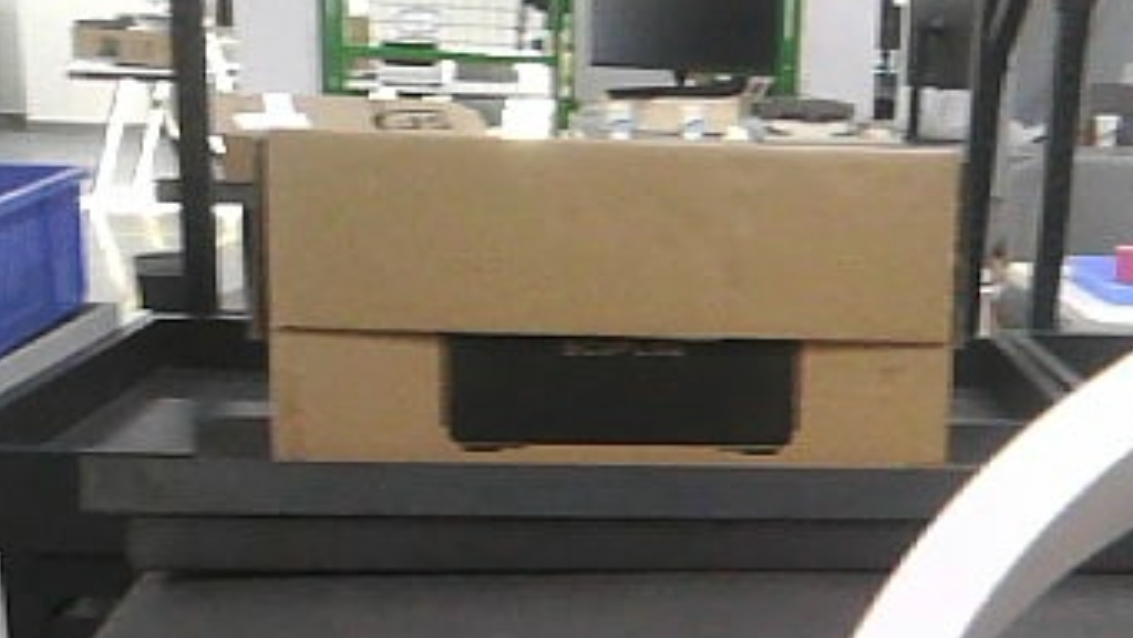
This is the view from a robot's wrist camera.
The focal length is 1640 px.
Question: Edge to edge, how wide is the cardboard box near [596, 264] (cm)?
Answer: Approximately 21.6 centimeters.

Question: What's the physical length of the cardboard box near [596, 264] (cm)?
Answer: Approximately 45.8 centimeters.

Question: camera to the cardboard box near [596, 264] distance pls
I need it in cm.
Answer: Approximately 111.5 centimeters.

